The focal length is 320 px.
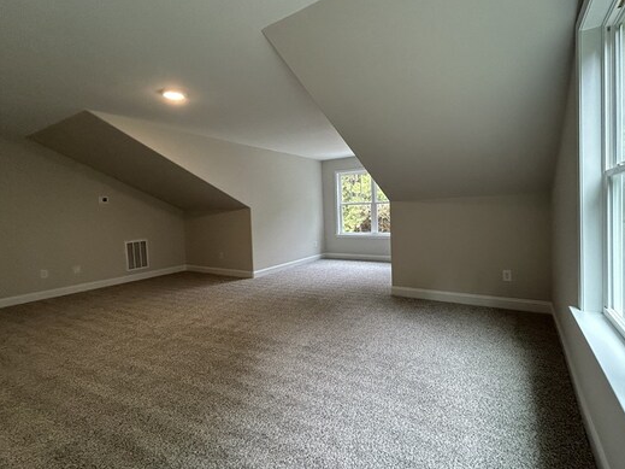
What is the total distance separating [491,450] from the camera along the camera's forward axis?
1.54 meters

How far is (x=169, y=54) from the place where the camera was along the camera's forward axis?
7.65 ft

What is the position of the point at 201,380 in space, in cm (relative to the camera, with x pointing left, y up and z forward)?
(78, -102, 233)

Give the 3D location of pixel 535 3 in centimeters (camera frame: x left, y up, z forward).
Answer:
(-120, 125, 161)

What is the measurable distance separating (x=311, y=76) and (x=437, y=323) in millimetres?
2550

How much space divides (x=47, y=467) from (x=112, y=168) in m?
4.40

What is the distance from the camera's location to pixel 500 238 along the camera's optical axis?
3.49 m

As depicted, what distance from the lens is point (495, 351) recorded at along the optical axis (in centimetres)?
252

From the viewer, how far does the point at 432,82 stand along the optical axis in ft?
7.28

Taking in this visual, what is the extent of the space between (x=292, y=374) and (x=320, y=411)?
473 millimetres

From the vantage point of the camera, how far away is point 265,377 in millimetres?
2308

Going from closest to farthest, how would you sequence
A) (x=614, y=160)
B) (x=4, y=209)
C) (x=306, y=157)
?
(x=614, y=160) < (x=4, y=209) < (x=306, y=157)

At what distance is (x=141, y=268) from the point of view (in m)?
5.96

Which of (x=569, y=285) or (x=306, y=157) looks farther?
(x=306, y=157)

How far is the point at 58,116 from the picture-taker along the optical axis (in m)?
3.71

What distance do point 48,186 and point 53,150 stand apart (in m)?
0.54

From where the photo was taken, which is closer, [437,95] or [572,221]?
[572,221]

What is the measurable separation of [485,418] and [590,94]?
6.00 feet

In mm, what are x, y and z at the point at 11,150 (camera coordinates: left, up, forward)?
(4086, 1162, 4460)

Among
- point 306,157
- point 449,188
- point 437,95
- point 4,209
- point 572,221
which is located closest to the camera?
point 572,221

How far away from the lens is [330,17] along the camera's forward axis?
1883mm

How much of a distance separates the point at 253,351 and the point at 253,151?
3.80 m

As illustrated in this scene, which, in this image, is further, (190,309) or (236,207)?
(236,207)
